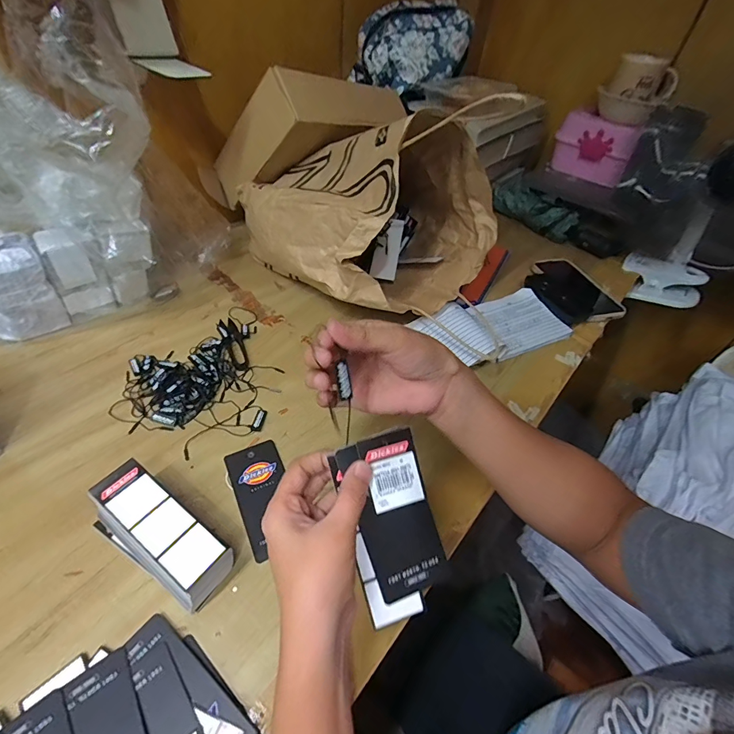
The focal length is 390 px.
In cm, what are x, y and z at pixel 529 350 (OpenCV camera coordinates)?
(22.3, -2.3, 53.1)

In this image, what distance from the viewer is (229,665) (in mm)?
272

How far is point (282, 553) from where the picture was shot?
0.225m

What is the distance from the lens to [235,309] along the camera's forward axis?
53.6cm

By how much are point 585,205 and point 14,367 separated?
96.5cm

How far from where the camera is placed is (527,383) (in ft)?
1.612

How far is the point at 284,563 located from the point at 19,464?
306 millimetres

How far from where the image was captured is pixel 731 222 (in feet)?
2.023

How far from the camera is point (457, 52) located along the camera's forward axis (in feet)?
2.299

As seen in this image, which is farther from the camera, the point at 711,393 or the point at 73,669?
the point at 711,393

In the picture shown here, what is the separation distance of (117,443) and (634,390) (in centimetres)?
122.4

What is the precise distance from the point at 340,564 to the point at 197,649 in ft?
0.486

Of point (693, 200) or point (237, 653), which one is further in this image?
point (693, 200)

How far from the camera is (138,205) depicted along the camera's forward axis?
1.565 ft

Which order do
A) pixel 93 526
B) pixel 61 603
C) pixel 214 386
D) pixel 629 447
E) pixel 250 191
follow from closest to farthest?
pixel 61 603, pixel 93 526, pixel 214 386, pixel 250 191, pixel 629 447

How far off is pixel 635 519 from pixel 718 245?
622mm

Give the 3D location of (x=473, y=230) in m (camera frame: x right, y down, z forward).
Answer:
(0.153, -0.197, 0.560)

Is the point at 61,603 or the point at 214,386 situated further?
the point at 214,386

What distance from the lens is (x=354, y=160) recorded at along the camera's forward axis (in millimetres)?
481

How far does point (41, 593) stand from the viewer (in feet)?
0.959

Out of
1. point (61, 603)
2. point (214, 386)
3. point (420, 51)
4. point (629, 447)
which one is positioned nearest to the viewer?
point (61, 603)

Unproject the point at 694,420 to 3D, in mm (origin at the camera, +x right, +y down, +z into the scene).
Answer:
(560, 92, 662)

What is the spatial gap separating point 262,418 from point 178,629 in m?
0.191
